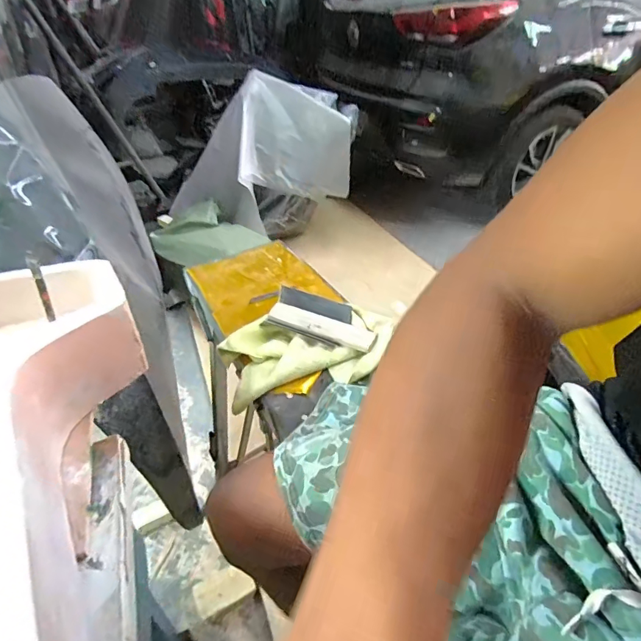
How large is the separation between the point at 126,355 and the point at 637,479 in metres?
0.590

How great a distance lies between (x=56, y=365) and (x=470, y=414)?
1.680 ft

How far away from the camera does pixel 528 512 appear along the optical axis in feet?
1.246

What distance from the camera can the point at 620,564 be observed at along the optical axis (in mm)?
314

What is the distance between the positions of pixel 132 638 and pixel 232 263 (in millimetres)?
747

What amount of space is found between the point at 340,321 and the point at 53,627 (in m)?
0.549

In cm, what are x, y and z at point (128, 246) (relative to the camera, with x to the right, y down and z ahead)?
(-64.0, -24.7, 147.3)

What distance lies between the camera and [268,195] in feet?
7.397

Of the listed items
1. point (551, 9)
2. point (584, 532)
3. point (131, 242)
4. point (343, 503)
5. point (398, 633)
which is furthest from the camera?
point (551, 9)

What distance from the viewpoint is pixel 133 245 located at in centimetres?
152.4

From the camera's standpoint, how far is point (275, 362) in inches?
28.39

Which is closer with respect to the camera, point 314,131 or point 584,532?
point 584,532

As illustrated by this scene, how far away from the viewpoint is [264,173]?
2172 mm

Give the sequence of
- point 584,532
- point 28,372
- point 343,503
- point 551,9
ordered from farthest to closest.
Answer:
point 551,9 → point 28,372 → point 584,532 → point 343,503

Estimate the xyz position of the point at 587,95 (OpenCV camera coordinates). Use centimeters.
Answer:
(130.2, -109.7, 215.4)

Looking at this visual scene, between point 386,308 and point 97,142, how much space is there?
4.464 feet

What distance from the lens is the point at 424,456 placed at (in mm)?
182

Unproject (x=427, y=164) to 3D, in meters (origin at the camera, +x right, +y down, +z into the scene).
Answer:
(0.592, -0.862, 2.441)

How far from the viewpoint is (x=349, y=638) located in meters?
0.150

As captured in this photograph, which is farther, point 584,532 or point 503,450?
point 584,532

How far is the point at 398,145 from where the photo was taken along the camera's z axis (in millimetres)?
2440

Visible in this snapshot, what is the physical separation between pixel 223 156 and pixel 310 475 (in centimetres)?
213.7

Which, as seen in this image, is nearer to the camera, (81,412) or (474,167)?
(81,412)
